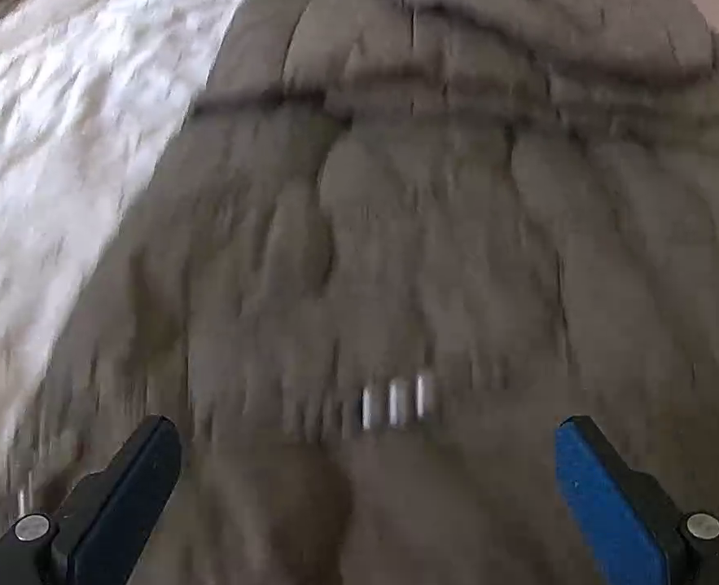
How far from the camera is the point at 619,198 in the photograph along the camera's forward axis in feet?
0.791

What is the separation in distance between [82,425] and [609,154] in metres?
0.305

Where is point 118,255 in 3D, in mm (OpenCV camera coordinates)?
(-106, -16, 202)

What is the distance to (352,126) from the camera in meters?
0.270

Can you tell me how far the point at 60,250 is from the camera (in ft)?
0.820

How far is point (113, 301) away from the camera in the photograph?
0.614 feet

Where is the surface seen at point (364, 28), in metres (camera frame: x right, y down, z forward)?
(0.002, -0.156, 0.268)

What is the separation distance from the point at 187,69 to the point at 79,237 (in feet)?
0.707

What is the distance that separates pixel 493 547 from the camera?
0.433 feet

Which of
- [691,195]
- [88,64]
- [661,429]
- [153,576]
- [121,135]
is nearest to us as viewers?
[153,576]

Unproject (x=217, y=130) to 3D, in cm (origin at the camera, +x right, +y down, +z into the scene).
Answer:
(-8.0, -9.0, 26.2)

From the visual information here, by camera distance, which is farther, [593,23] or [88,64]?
[88,64]

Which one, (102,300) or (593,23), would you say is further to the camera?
(593,23)

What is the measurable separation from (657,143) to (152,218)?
0.304m

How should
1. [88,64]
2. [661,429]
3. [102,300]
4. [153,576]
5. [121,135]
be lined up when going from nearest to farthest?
[153,576] → [661,429] → [102,300] → [121,135] → [88,64]

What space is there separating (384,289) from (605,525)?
131 mm

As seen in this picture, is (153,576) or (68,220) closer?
(153,576)

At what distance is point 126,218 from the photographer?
0.731 feet

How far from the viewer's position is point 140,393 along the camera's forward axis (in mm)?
167

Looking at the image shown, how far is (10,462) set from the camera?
0.149 metres

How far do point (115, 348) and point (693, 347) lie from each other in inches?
9.00

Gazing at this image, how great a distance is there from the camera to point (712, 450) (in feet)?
0.461

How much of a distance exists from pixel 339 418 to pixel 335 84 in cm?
18.7
